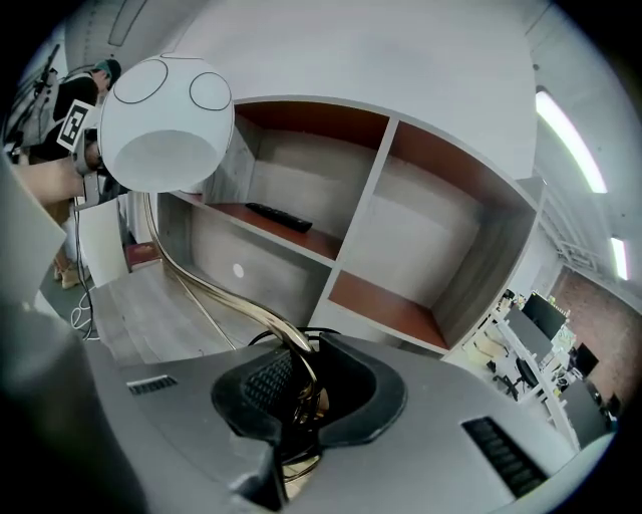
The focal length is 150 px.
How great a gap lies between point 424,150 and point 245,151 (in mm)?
370

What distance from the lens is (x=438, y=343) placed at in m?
0.212

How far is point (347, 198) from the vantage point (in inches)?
12.17

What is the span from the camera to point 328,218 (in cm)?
33.5

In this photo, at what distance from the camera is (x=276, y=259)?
0.414 meters

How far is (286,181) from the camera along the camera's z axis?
1.116ft

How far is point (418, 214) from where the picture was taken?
27.2cm

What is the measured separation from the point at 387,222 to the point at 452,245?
153 mm

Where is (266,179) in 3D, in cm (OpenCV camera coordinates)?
(-13.8, -19.8, 35.4)

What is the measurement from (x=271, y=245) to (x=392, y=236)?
306 mm

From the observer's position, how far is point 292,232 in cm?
27.5

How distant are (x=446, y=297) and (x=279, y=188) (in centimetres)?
47.0

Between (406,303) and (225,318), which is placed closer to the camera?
(406,303)

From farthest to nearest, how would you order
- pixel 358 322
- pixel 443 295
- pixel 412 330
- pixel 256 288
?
pixel 256 288 → pixel 358 322 → pixel 443 295 → pixel 412 330

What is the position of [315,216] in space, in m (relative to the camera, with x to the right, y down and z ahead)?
(-0.011, -0.092, 0.343)

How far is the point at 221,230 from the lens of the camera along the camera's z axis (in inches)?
17.88

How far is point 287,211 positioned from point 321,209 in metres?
0.088

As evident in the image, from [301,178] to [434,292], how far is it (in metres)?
0.411

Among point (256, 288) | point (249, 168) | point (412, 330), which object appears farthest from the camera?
point (256, 288)

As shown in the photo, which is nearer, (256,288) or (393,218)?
(393,218)

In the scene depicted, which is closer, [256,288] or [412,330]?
[412,330]

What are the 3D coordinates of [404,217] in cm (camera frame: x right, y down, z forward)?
(17.3, -8.0, 28.3)

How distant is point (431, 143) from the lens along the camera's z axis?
5.77 inches
